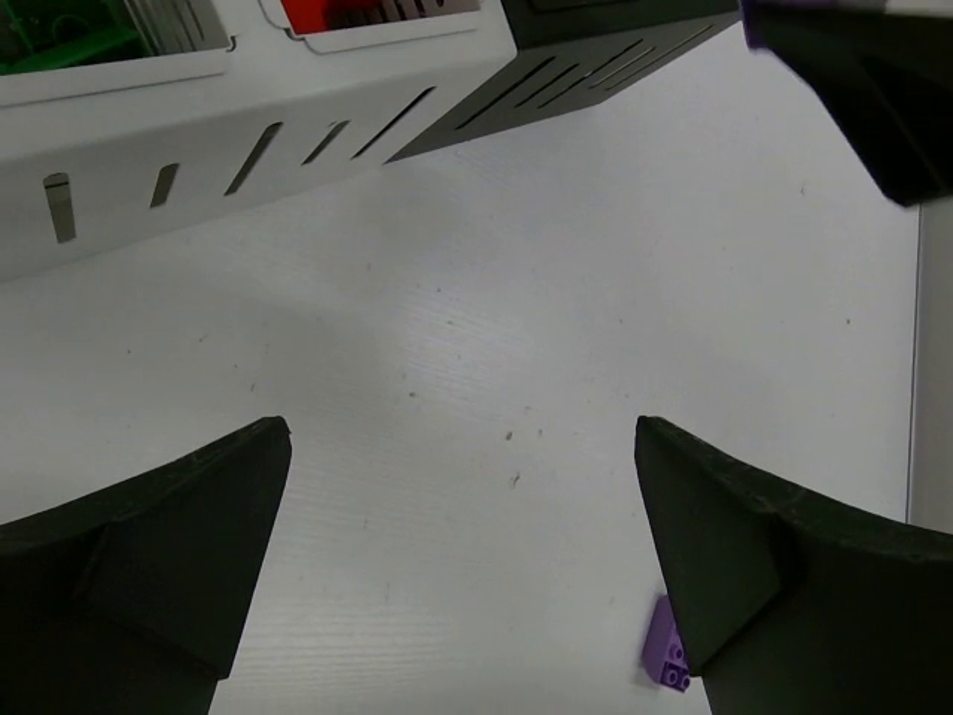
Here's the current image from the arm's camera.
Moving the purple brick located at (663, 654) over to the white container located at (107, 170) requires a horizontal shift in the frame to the left.
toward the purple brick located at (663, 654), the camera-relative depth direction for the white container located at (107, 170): farther
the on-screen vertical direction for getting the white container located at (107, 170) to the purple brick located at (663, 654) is down
